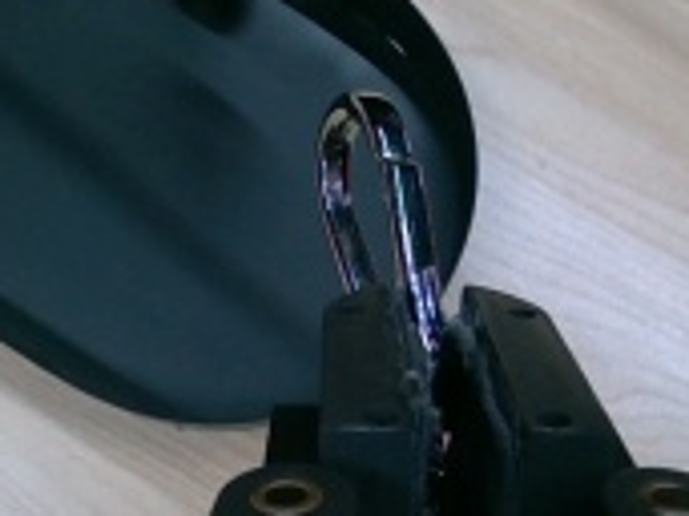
how far away is the spot at pixel (x=558, y=98) from the camera in this shot
Tell me briefly. Answer: Close to 29.9 centimeters.
How far into the scene is the spot at pixel (x=630, y=401), counting from the camera? Answer in a sentence. Answer: The spot at pixel (x=630, y=401) sits about 27.2 centimeters away.
Which is nearer in depth, the spot at pixel (x=344, y=401) or the spot at pixel (x=654, y=219)? Answer in a sentence. Answer: The spot at pixel (x=344, y=401) sits closer.
What's the distance from my viewpoint to the black oval tray at (x=10, y=110)? Tell me briefly. Answer: About 29.2 centimeters from the camera.
Given 19 centimeters, is the spot at pixel (x=58, y=449) nearer the camera than that? Answer: No
What's the straight distance from the black oval tray at (x=10, y=110) over to the spot at pixel (x=630, y=401)? Tell me briefly. Answer: Roughly 22.0 centimeters in a straight line.
Range to the spot at pixel (x=658, y=360)? Tell me briefly. Answer: 27.5 centimeters from the camera.
